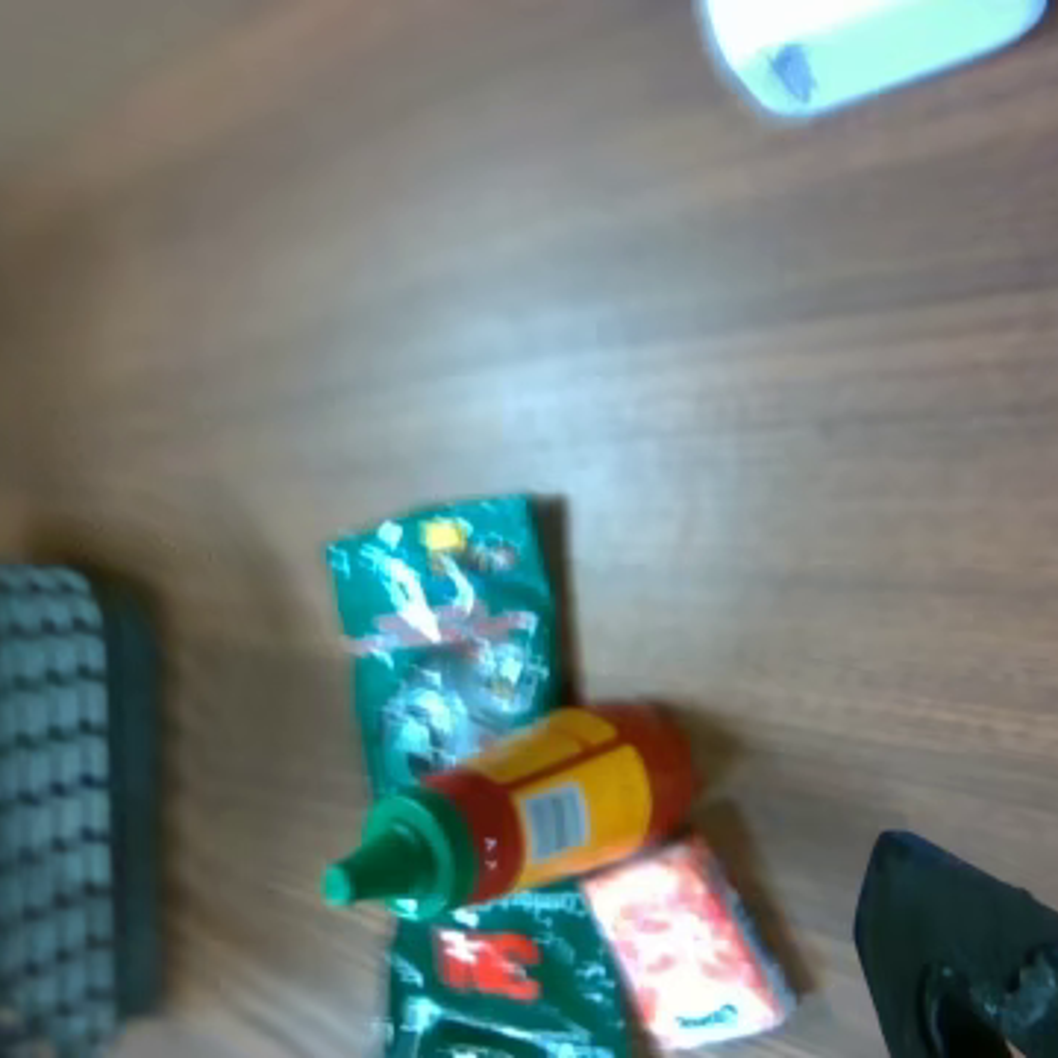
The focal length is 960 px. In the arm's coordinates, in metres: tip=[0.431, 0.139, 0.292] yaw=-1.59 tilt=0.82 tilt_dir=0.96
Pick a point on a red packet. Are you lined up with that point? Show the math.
Red packet: at (712, 997)
Spot straight below the gripper: (997, 628)
Gap right in the picture ≈ -0.089 m
Gap up in the picture ≈ -0.148 m
Picture right, in the arm's axes = (cos(yaw), sin(yaw)) = (cos(-1.59), sin(-1.59)) = (-0.019, -1.000)
Picture up, in the arm's axes = (-sin(yaw), cos(yaw)) = (1.000, -0.019)
Move = gap right · picture right + gap up · picture up = -0.089 · (-0.019, -1.000) + (-0.148) · (1.000, -0.019) = (-0.146, 0.092) m
New position = tip + move = (0.431, 0.139) + (-0.146, 0.092) = (0.285, 0.231) m
Length of the move = √((-0.146)² + 0.092²) = 0.173 m
Lined up (within 0.02 m)? 0.173 ≥ 0.02, so no
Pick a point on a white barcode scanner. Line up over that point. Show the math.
White barcode scanner: at (815, 54)
Spot straight below the gripper: (997, 628)
Gap right in the picture ≈ -0.046 m
Gap up in the picture ≈ 0.191 m
Picture right, in the arm's axes = (cos(yaw), sin(yaw)) = (cos(-1.59), sin(-1.59)) = (-0.019, -1.000)
Picture up, in the arm's axes = (-sin(yaw), cos(yaw)) = (1.000, -0.019)
Move = gap right · picture right + gap up · picture up = -0.046 · (-0.019, -1.000) + 0.191 · (1.000, -0.019) = (0.192, 0.042) m
New position = tip + move = (0.431, 0.139) + (0.192, 0.042) = (0.623, 0.181) m
Length of the move = √(0.192² + 0.042²) = 0.197 m
Lined up before the move (within 0.02 m)? 0.197 ≥ 0.02, so no
